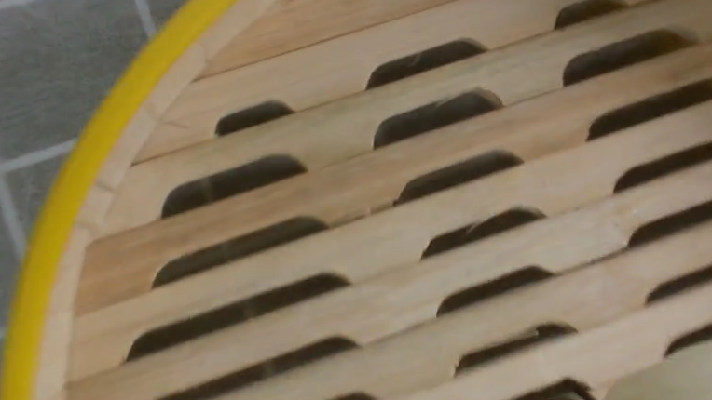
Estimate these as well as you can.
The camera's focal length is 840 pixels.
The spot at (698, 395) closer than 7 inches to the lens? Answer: Yep.
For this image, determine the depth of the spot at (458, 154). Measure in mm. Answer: 205 millimetres.
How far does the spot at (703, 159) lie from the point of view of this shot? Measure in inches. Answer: 8.5 inches.
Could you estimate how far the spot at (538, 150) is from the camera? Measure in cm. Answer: 20.8 centimetres.
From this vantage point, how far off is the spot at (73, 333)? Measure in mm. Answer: 186 millimetres.
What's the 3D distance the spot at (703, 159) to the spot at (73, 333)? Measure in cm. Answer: 15.8 centimetres.
